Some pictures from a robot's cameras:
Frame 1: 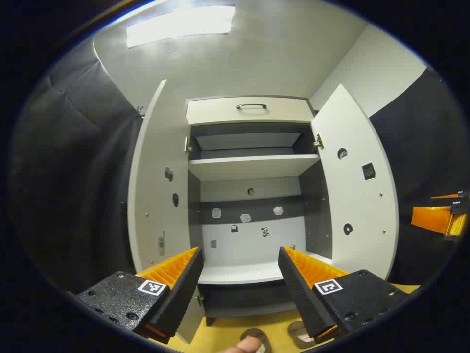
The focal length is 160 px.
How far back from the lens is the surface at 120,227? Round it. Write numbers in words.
Fifty-eight centimetres
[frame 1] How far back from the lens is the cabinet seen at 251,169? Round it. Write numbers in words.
Sixty centimetres
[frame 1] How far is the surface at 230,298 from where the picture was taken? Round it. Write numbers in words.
Forty-seven centimetres
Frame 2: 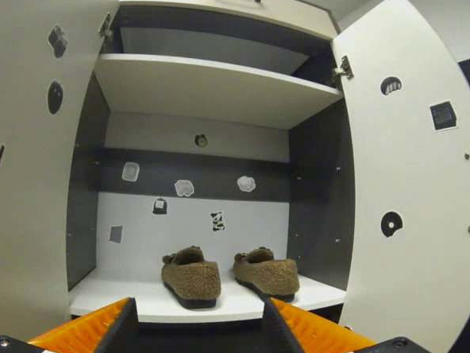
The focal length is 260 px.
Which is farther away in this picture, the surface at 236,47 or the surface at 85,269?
The surface at 236,47
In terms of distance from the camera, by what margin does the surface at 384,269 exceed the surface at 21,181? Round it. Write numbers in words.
Sixteen centimetres
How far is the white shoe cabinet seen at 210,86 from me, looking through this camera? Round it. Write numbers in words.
Forty-seven centimetres
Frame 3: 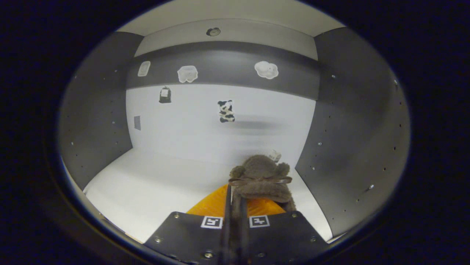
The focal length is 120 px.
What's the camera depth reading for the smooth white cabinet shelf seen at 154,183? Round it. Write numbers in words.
Eighteen centimetres
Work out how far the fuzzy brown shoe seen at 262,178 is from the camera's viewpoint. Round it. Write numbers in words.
Twelve centimetres
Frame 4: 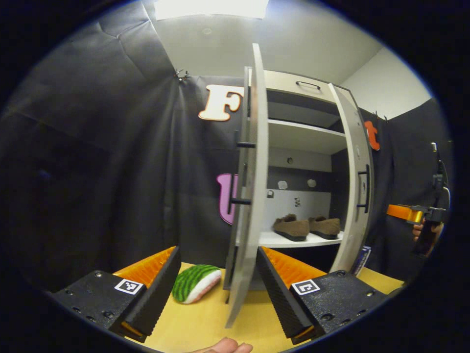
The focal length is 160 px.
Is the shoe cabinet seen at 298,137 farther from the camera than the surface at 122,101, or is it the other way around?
The shoe cabinet seen at 298,137
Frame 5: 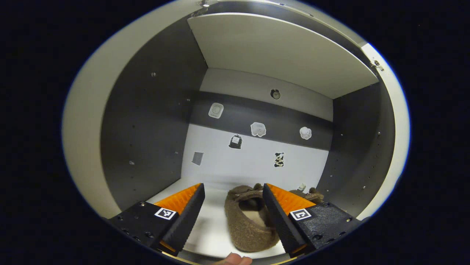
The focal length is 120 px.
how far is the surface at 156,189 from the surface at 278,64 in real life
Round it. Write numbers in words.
Forty-seven centimetres
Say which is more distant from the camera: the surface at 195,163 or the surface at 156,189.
The surface at 195,163
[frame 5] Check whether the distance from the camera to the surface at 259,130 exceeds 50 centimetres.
No
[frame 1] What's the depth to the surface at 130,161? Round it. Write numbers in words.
Seventy-seven centimetres
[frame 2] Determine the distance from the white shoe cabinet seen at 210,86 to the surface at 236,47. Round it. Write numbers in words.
Eighteen centimetres
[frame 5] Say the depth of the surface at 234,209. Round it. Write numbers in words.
Sixteen centimetres
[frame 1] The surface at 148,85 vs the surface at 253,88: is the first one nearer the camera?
Yes
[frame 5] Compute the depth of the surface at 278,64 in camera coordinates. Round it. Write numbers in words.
Twenty-five centimetres
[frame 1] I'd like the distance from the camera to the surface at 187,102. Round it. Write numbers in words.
Fifty-eight centimetres
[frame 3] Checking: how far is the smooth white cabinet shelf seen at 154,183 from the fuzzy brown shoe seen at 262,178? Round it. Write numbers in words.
Twenty-one centimetres
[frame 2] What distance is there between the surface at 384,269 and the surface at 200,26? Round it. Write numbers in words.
Sixty-two centimetres
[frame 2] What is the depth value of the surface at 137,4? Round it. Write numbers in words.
Thirty-seven centimetres
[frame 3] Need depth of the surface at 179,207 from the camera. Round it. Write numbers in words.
Fourteen centimetres
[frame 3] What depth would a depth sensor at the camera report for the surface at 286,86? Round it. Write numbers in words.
Twenty-one centimetres
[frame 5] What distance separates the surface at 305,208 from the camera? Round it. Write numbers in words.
Seven centimetres
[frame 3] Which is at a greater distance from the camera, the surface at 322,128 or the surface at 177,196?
The surface at 322,128
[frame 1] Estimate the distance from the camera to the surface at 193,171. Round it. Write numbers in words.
Fifty-nine centimetres
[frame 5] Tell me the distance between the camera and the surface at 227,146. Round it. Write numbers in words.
Thirty-three centimetres
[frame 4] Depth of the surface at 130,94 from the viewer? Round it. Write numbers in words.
Forty-one centimetres
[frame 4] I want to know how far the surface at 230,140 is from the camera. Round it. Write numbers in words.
Eighty-four centimetres
